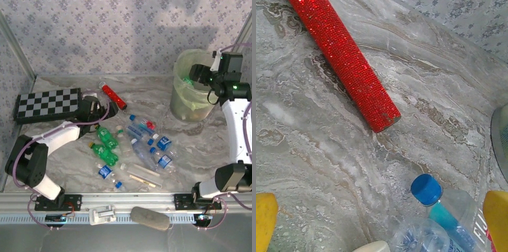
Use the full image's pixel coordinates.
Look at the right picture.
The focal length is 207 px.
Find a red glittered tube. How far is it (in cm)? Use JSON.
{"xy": [350, 65], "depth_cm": 22.5}
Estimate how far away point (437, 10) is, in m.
0.43
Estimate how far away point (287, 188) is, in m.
0.19
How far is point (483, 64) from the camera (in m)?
0.48
